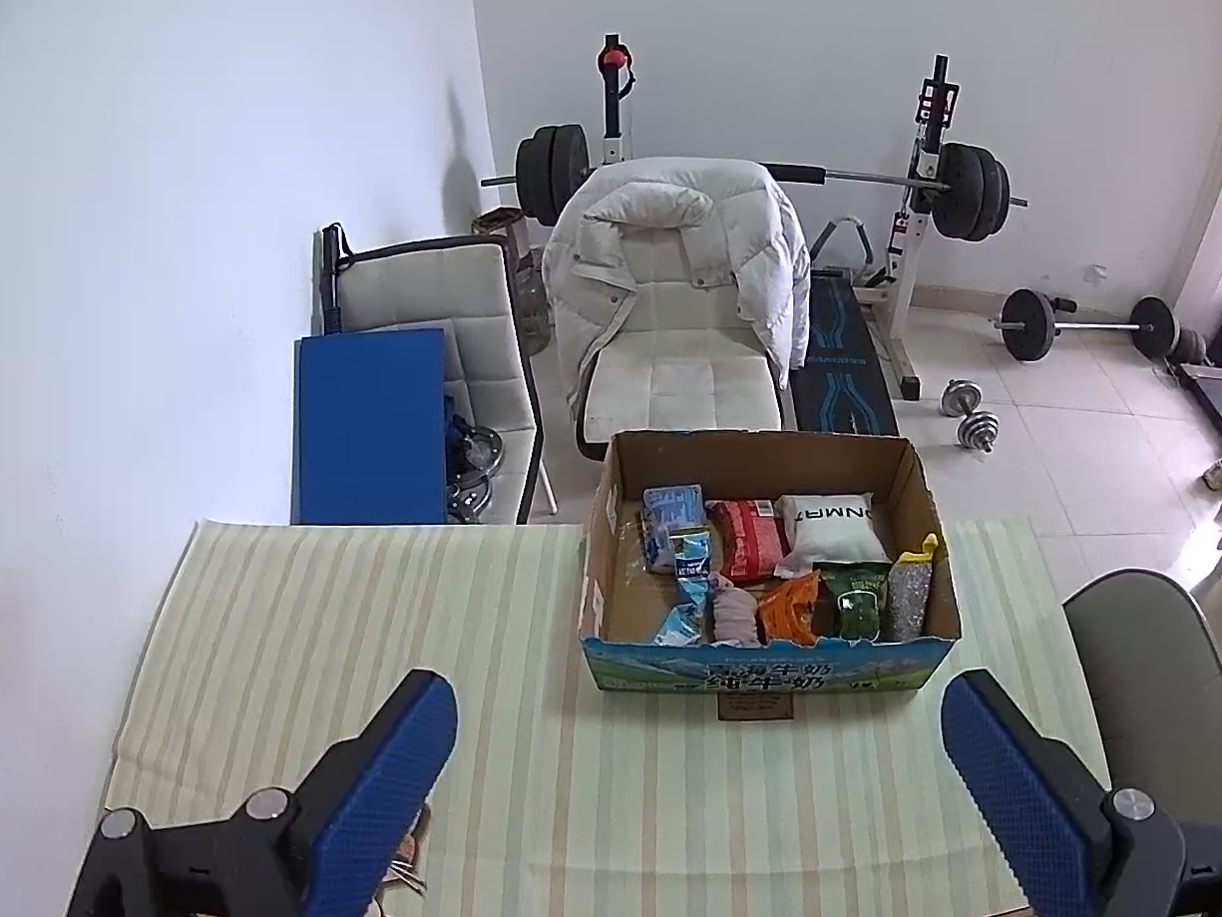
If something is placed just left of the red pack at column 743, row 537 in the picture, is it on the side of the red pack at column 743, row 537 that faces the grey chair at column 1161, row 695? no
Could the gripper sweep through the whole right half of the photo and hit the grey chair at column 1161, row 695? yes
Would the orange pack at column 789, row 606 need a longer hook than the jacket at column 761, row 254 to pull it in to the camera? no
